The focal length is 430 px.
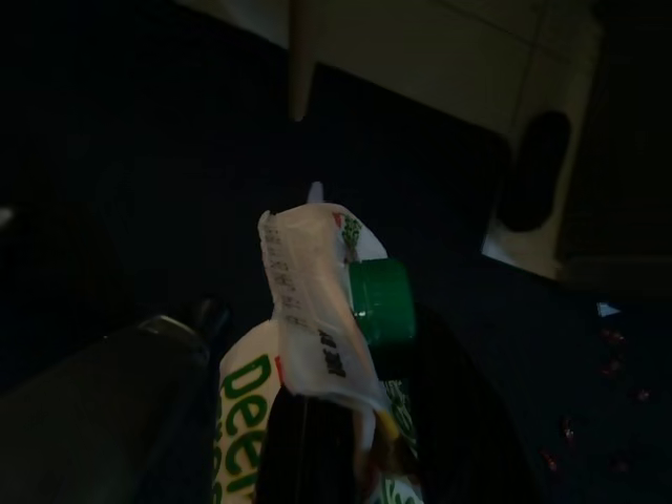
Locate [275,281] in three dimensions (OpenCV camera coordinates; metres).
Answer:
(-0.013, 0.007, 0.079)

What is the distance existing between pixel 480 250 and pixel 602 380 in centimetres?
34.7

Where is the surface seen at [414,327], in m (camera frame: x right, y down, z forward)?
(0.013, 0.015, 0.076)

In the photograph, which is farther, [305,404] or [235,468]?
[235,468]

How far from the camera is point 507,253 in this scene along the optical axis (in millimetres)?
722

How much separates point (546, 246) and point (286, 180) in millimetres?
468

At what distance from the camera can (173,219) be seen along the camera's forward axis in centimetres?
61.9

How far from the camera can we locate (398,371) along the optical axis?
7.8cm

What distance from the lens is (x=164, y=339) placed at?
30.0cm

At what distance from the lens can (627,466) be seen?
2.564ft

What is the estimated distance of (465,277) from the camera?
70.5 centimetres

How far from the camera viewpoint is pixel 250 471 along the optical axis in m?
0.093

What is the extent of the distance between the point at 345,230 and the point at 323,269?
0.071 ft

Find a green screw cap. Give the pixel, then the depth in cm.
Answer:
(377,303), 7.7 cm

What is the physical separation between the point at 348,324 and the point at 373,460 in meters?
0.024

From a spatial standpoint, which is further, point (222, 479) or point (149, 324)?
point (149, 324)

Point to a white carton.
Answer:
[309, 306]

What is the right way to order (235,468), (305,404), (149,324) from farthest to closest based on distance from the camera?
(149,324) > (235,468) > (305,404)

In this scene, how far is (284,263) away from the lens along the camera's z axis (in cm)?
8.0
